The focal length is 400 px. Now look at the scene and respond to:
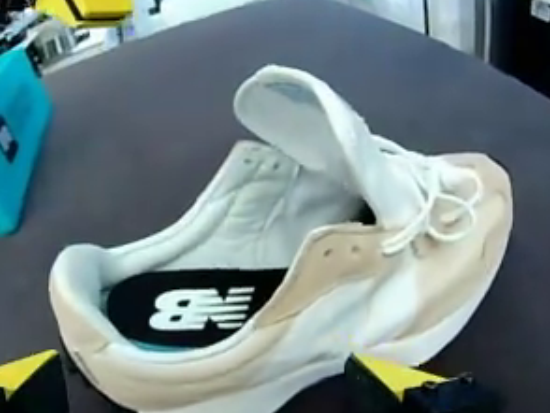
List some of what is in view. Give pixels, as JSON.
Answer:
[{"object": "shoe", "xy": [303, 245]}]

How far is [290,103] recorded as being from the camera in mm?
164

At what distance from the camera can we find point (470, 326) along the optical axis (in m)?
0.222

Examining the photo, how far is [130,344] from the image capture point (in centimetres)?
14.7

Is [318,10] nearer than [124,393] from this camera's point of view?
No

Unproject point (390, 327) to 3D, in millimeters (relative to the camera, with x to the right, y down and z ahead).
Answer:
(58, 59, 183)

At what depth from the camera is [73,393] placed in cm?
21.9

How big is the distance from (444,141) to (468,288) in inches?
8.20

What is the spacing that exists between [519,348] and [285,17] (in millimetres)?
750

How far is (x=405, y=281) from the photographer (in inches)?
7.20

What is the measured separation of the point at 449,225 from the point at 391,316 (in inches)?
2.16

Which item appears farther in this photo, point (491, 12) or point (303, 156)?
point (491, 12)

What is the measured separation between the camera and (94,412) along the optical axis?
8.21 inches

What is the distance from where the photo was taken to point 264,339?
0.487 ft

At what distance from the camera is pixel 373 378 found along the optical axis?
8.9 cm

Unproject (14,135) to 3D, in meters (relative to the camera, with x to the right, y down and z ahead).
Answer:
(-0.333, -0.095, 0.425)

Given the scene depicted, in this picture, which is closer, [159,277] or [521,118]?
[159,277]

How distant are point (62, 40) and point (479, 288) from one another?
8.700ft
